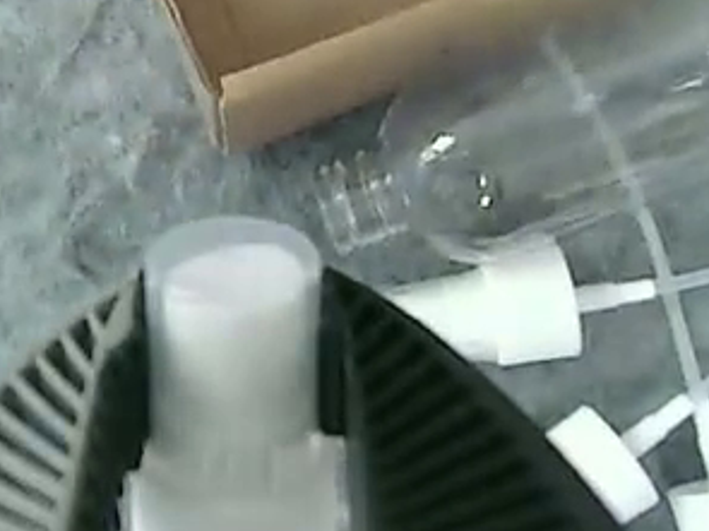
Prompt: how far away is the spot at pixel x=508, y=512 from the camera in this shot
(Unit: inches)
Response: That's 4 in.

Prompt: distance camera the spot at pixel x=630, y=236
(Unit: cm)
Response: The spot at pixel x=630, y=236 sits about 23 cm away.

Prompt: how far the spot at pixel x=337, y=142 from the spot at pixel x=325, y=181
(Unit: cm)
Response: Just about 1 cm.

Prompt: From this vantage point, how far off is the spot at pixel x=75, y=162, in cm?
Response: I'd estimate 22 cm.

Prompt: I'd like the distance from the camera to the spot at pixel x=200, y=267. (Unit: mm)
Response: About 124 mm.

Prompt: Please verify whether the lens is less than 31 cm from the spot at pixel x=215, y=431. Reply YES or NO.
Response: YES

